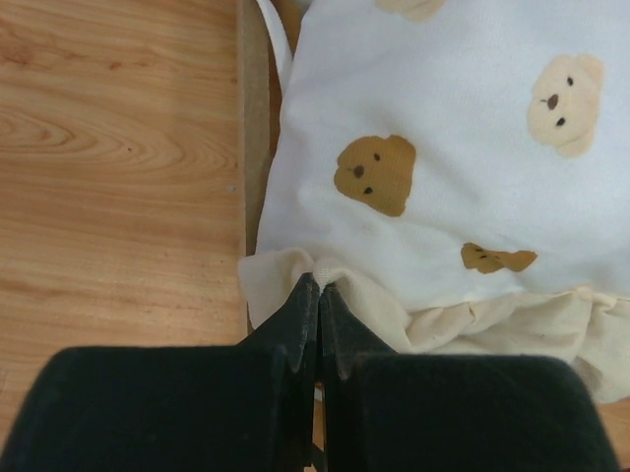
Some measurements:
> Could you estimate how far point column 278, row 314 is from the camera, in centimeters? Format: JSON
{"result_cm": 10.4}
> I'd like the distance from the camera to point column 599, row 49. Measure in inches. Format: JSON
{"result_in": 6.3}
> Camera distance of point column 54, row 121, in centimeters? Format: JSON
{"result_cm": 30.0}
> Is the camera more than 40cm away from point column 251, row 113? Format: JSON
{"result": false}
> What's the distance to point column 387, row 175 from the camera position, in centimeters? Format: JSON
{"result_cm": 17.0}
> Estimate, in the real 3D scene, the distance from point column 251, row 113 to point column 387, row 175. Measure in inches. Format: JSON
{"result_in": 3.3}
